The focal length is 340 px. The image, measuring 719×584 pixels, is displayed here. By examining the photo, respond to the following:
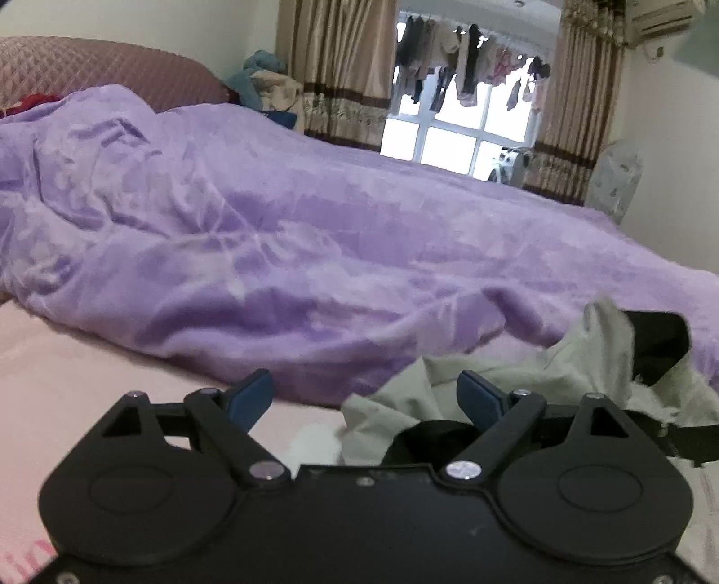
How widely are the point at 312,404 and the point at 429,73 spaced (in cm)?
299.6

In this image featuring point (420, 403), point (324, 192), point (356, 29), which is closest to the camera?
point (420, 403)

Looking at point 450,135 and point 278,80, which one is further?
point 450,135

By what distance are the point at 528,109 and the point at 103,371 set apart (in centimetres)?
342.1

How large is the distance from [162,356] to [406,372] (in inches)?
6.60

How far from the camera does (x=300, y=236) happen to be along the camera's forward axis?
0.334m

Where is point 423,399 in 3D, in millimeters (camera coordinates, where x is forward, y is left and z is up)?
(180, -31, -59)

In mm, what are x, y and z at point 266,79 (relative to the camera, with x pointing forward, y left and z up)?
(1675, 614, 1302)

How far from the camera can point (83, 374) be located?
180 mm

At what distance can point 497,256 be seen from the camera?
1.233 feet

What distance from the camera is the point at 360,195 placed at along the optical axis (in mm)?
424

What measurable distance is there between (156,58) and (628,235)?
2.728m

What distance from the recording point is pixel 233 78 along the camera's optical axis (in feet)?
5.198

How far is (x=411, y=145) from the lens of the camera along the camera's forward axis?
3.273m

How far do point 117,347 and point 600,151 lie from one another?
8.384 feet

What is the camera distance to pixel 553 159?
181.2 cm

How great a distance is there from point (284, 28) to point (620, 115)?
8.000ft

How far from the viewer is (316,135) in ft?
5.788

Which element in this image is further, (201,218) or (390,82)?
(390,82)

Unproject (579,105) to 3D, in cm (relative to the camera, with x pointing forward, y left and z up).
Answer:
(162.0, -139.1, 123.6)

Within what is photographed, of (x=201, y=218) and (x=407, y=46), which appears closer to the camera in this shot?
(x=201, y=218)

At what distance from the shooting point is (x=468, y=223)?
423 mm

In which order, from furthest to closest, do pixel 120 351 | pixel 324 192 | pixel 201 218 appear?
pixel 324 192 > pixel 201 218 > pixel 120 351
